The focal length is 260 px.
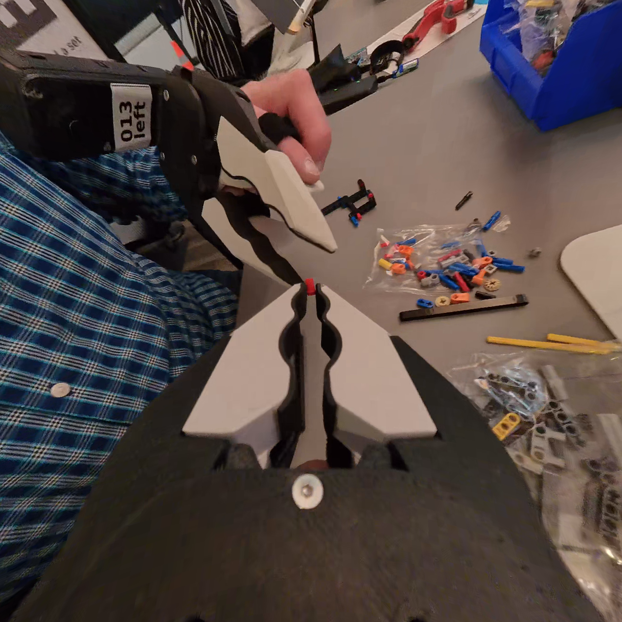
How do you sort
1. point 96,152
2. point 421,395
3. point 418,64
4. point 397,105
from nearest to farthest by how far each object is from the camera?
point 421,395, point 96,152, point 397,105, point 418,64

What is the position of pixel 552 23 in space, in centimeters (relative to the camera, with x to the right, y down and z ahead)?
(26.0, -31.0, 28.2)

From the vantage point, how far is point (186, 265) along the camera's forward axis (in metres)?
1.83

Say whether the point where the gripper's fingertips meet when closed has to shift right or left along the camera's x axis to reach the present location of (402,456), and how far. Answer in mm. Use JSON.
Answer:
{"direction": "right", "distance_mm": 20}

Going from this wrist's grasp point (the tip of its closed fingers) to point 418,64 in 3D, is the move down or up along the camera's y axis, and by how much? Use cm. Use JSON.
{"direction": "up", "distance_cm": 45.5}

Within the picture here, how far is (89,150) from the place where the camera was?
0.516ft

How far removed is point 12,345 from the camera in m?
0.20

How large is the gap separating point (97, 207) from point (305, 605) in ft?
1.56

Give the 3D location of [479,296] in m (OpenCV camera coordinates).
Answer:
(0.155, -0.013, 0.239)

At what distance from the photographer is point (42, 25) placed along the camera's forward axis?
43.4 centimetres

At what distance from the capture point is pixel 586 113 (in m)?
0.28

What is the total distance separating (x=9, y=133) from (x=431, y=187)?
0.37 metres

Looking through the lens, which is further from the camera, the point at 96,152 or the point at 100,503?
the point at 96,152

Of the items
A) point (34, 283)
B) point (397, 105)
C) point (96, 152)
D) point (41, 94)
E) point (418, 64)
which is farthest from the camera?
point (418, 64)

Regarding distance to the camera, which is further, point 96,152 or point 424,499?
point 96,152

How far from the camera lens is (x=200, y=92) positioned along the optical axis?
0.16 metres

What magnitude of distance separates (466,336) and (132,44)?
4.64 metres

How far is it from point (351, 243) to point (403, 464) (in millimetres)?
308

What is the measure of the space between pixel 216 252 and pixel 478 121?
1.65m

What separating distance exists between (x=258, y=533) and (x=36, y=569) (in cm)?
32.9

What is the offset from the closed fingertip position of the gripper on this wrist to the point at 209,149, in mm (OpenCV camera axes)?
(-66, -90, 17)

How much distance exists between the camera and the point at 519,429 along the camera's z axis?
183mm

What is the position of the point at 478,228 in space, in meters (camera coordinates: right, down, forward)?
(0.173, -0.085, 0.269)

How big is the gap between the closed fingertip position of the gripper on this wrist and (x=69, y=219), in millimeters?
274

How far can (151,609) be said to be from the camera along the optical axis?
37 mm

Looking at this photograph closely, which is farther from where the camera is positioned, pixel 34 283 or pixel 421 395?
pixel 34 283

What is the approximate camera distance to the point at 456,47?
0.47 meters
